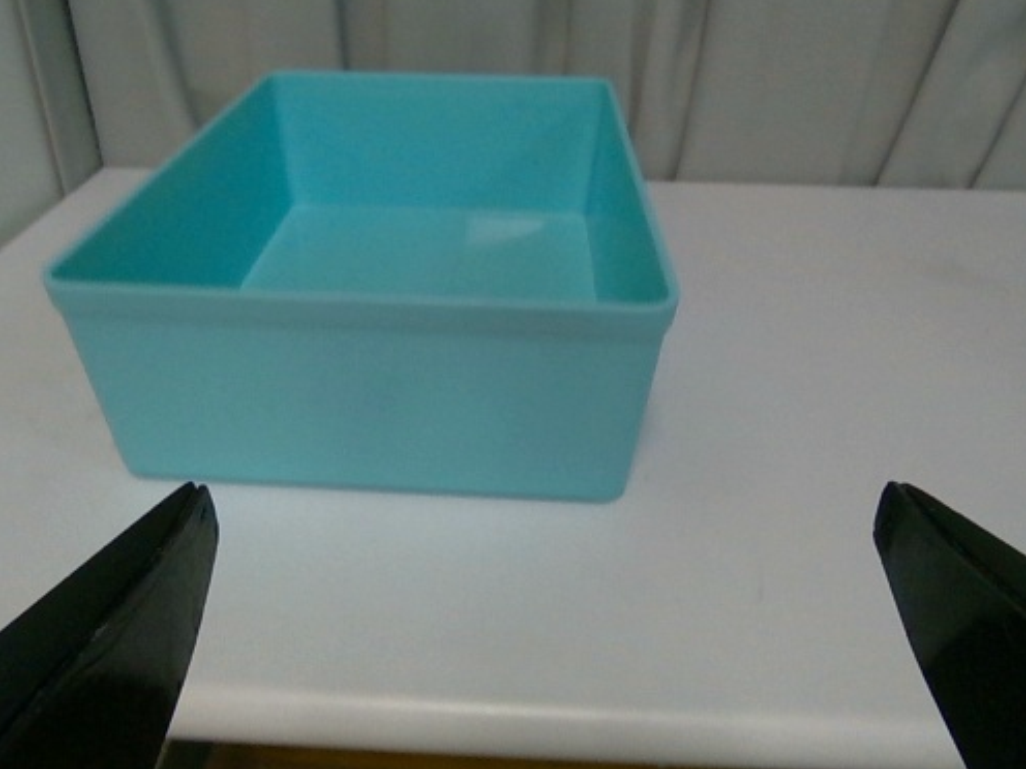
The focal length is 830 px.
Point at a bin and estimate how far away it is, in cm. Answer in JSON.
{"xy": [379, 379], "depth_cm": 33.7}
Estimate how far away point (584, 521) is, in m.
0.371
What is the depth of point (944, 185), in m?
0.656
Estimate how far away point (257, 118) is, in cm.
56.1
